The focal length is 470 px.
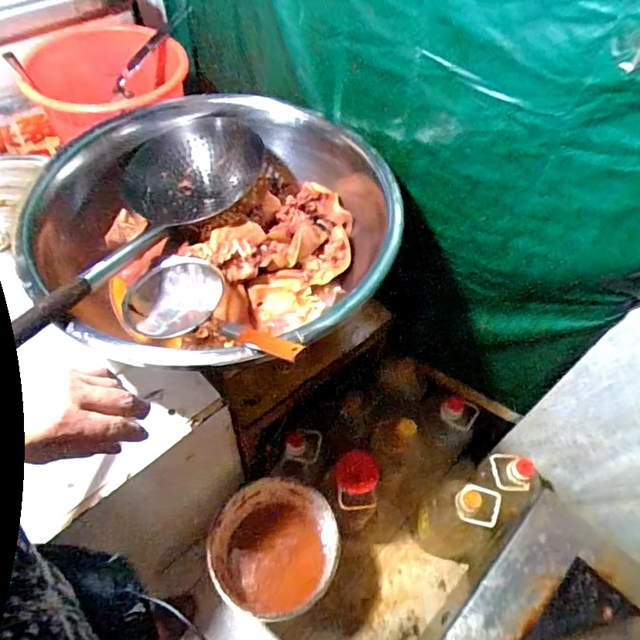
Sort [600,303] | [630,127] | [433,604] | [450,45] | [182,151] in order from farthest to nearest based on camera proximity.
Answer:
[433,604], [182,151], [600,303], [450,45], [630,127]

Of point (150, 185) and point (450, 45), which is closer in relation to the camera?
point (450, 45)

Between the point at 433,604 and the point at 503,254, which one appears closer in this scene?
the point at 503,254

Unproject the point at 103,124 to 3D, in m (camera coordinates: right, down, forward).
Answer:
(-0.480, -0.435, 1.044)

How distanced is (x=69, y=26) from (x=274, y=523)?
1506 millimetres

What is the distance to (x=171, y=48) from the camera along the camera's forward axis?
120.6cm

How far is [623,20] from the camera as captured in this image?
612 mm

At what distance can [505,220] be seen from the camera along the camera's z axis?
896mm

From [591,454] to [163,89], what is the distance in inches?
53.94

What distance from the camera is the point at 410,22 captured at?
820 millimetres

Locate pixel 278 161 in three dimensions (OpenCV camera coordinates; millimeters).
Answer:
(-97, -373, 1108)

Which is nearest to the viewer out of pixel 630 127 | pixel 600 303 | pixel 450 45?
pixel 630 127

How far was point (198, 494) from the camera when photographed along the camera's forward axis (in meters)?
1.082

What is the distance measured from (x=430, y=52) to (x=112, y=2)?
99.6 cm

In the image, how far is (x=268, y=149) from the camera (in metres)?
1.092

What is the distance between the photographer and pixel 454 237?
39.07 inches

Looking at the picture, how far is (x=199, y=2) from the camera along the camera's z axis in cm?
134.9

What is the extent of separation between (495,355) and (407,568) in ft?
2.206

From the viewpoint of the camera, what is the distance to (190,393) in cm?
90.0

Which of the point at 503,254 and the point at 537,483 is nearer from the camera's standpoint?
the point at 503,254

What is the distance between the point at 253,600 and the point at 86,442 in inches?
40.93

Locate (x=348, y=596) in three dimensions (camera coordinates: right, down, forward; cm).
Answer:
(8.2, 80.1, 136.2)

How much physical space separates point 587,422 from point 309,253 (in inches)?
29.73
